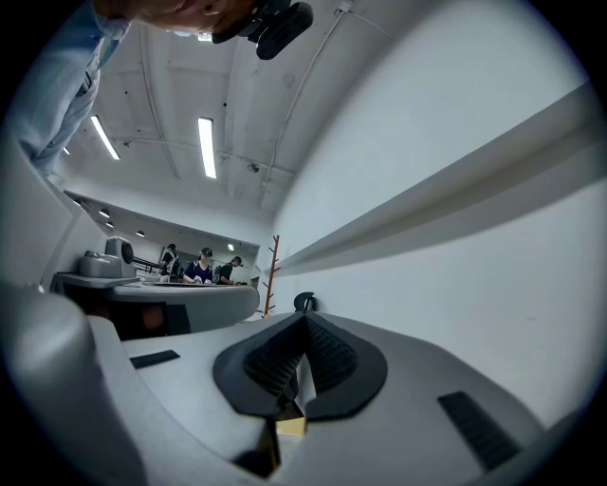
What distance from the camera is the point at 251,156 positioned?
2.397 metres

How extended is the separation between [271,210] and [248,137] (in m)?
1.996

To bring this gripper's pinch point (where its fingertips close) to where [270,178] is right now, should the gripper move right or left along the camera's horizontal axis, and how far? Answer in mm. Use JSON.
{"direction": "left", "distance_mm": 677}

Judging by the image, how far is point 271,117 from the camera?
1707mm

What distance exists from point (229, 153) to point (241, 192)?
4.260 feet

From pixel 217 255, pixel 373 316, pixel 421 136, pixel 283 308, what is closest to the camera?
pixel 421 136

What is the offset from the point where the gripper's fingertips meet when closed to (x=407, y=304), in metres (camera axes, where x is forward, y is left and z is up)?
(0.360, -0.409, -0.196)

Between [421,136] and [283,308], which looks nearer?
[421,136]

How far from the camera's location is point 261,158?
2433mm

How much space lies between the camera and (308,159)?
73.89 inches

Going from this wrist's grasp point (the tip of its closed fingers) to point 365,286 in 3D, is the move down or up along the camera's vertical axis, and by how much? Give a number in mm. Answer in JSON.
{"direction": "down", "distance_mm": 184}

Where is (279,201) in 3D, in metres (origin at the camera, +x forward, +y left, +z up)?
(3.394, 0.628, 0.960)

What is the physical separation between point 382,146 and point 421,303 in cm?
70.4

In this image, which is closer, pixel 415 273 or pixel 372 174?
pixel 415 273

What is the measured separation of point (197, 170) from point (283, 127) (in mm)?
2749

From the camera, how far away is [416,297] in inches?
17.31

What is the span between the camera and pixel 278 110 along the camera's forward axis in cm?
160.7

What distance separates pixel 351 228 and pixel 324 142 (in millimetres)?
1231

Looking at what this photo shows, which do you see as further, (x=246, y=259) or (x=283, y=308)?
(x=246, y=259)

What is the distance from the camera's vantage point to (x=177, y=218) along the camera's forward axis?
286.3cm

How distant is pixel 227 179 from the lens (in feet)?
10.101

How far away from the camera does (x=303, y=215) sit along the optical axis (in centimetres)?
143.4

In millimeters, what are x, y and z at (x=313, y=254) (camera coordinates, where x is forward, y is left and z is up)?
(1329, -79, -130)

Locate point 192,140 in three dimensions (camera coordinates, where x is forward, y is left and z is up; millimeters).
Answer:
(2129, 2330, 2065)

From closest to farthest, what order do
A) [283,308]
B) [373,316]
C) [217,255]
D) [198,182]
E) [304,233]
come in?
[373,316] < [304,233] < [283,308] < [198,182] < [217,255]

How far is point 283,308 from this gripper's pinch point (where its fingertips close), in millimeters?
1903

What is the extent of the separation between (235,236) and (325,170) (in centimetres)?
289.8
